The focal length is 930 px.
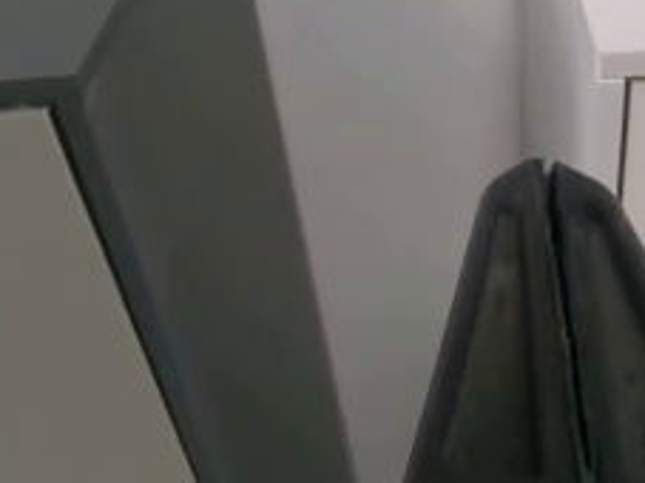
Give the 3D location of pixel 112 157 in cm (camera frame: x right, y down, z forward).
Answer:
(-6.7, -2.8, 32.1)

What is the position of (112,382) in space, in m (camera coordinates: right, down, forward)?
(-0.083, 0.057, 0.395)

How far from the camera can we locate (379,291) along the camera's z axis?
2.426 feet

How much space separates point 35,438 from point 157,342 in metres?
0.093

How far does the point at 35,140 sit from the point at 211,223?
0.140 m

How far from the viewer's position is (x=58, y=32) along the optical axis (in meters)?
0.319

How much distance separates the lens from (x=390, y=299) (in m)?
0.749

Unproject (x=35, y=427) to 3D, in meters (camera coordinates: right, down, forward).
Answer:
(-0.120, 0.080, 0.423)

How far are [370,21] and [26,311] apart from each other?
27.3 centimetres

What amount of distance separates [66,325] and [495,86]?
309 mm

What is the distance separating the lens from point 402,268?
71.6 cm

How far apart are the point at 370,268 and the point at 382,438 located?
0.244 m

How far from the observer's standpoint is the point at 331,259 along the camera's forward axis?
0.713m

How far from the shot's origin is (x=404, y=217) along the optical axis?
26.35 inches

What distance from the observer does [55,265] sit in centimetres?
34.6

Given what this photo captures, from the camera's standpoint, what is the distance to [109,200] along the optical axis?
0.324 meters

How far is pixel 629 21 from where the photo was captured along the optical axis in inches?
10.39
